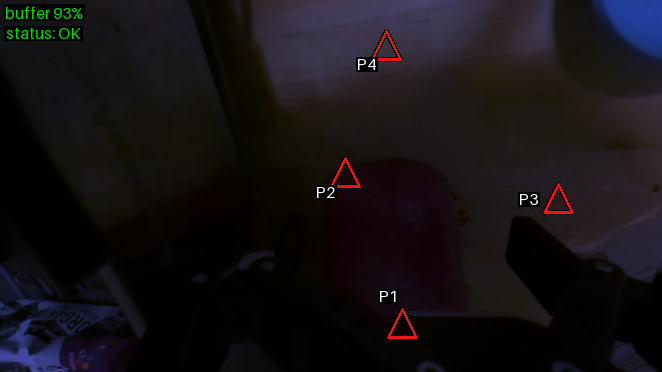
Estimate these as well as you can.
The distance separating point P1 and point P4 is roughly 0.128 m.
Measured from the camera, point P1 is 0.084 m away.
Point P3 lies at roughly 0.188 m from the camera.
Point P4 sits 0.171 m from the camera.
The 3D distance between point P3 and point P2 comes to 0.107 m.
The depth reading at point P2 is 0.183 m.
